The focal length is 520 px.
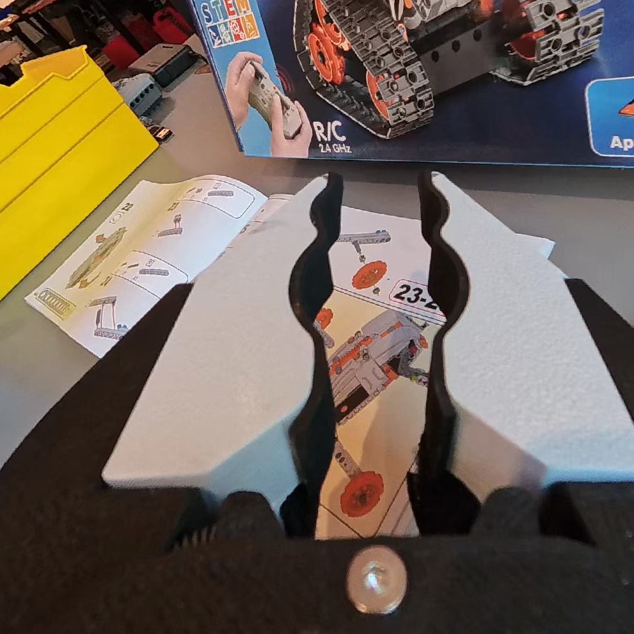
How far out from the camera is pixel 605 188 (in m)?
0.181

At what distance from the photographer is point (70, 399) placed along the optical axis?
0.268ft

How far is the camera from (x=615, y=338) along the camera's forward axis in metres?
0.078

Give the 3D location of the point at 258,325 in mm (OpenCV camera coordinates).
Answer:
(-9, 0, 89)

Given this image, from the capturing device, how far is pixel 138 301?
11.86 inches

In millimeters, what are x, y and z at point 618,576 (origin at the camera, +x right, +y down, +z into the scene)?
(30, 24, 53)

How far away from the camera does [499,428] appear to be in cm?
7.0

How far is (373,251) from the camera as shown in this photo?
23.4cm

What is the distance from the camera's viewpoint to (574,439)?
6.7 cm

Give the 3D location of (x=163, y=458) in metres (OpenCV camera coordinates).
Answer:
(-0.018, 0.016, 0.073)

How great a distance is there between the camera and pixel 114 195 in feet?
1.543

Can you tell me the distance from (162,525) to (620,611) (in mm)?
48

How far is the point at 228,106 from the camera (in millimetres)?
301
